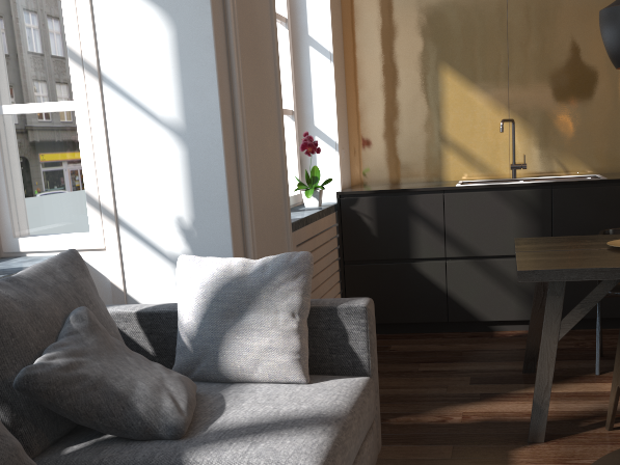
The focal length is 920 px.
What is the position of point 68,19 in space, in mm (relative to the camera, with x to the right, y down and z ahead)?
(-882, -769, 3579)

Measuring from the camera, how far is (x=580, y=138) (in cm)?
598

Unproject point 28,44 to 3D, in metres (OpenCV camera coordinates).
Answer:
(-15.10, -9.97, 52.53)

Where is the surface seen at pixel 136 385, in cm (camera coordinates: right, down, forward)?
(-47, 42, 251)

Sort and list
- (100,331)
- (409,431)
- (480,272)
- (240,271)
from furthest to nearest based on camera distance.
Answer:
(480,272) → (409,431) → (240,271) → (100,331)

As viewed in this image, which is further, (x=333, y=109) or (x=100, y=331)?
(x=333, y=109)

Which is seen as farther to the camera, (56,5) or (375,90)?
(56,5)

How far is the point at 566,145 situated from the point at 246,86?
2.86 metres

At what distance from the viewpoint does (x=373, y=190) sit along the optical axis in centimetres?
557

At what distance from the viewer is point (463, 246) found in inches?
217

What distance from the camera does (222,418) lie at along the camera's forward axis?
8.43ft

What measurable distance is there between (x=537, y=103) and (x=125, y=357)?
161 inches

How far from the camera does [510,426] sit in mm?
3687

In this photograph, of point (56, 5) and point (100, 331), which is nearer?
point (100, 331)

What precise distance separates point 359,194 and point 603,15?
2.16m

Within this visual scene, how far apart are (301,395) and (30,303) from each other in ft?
2.72

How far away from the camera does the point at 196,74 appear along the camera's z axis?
3.51 meters

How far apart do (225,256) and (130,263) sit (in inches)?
15.2

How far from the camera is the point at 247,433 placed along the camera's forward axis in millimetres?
2438

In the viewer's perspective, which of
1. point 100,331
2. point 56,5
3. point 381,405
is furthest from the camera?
point 56,5

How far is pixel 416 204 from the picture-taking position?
553 cm

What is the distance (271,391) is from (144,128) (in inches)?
49.1

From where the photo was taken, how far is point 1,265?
3474mm
